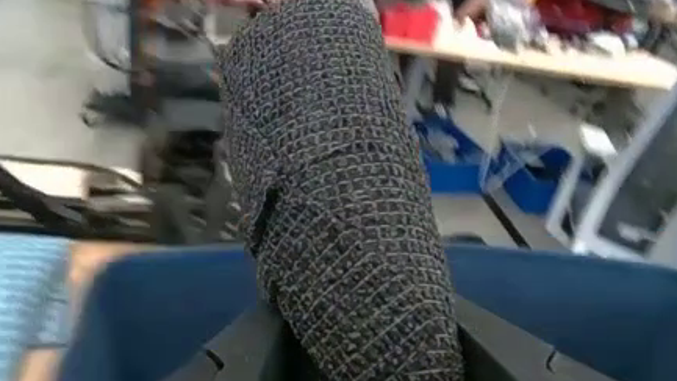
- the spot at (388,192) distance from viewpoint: 8.9 cm
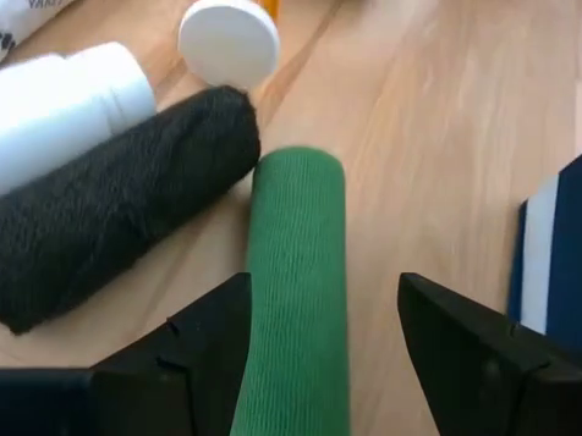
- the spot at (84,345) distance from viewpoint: 12.9 cm
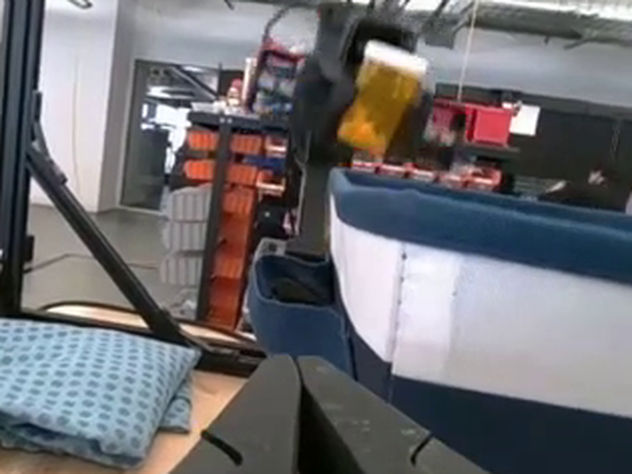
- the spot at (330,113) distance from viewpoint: 51.4 cm
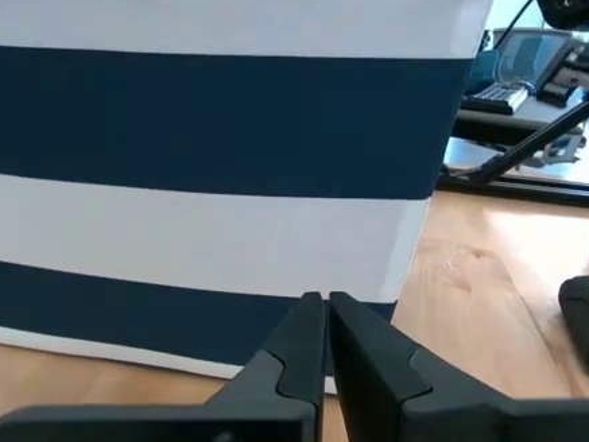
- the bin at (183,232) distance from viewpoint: 23.6 cm
